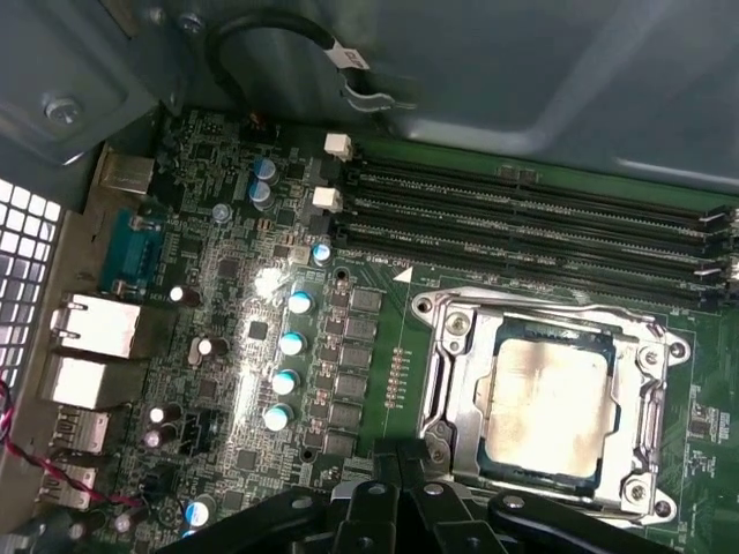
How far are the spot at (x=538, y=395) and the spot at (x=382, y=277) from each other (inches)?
~2.7 in

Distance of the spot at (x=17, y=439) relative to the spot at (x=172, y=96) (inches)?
~4.5 in

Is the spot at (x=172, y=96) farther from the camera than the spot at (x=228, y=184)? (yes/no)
no

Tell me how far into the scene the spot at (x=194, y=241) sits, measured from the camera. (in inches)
~7.0 in

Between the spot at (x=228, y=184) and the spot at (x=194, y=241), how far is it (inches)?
~1.0 in

